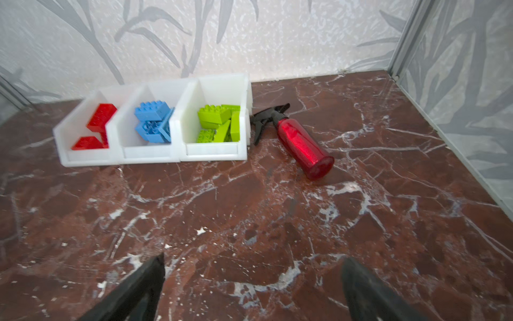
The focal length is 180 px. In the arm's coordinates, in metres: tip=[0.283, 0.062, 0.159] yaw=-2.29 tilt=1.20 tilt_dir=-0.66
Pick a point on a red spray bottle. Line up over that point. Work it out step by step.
Red spray bottle: pixel (314, 159)
Spot straight below the gripper: (266, 302)
Error right in the image ≈ 0.082 m
Error up in the image ≈ 0.150 m
Image right, in the arm's axes = (cos(yaw), sin(yaw)) = (cos(-2.29), sin(-2.29)) = (-0.659, -0.752)
Image up, in the arm's axes = (-sin(yaw), cos(yaw)) = (0.752, -0.659)
Move = error right × image right + error up × image up = 0.082 × (-0.659, -0.752) + 0.150 × (0.752, -0.659) = (0.059, -0.161) m
Target = tip + move = (0.283, 0.062) + (0.059, -0.161) = (0.342, -0.099) m
Distance to move = √(0.059² + (-0.161)²) = 0.171 m
Lined up before moving (within 0.02 m)? 0.171 ≥ 0.02, so no
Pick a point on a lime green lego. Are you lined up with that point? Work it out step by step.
Lime green lego: pixel (211, 114)
Spot straight below the gripper: (266, 302)
Error right in the image ≈ -0.085 m
Error up in the image ≈ 0.274 m
Image right, in the arm's axes = (cos(yaw), sin(yaw)) = (cos(-2.29), sin(-2.29)) = (-0.659, -0.752)
Image up, in the arm's axes = (-sin(yaw), cos(yaw)) = (0.752, -0.659)
Move = error right × image right + error up × image up = -0.085 × (-0.659, -0.752) + 0.274 × (0.752, -0.659) = (0.262, -0.117) m
Target = tip + move = (0.283, 0.062) + (0.262, -0.117) = (0.545, -0.055) m
Distance to move = √(0.262² + (-0.117)²) = 0.287 m
Lined up (within 0.02 m)? 0.287 ≥ 0.02, so no
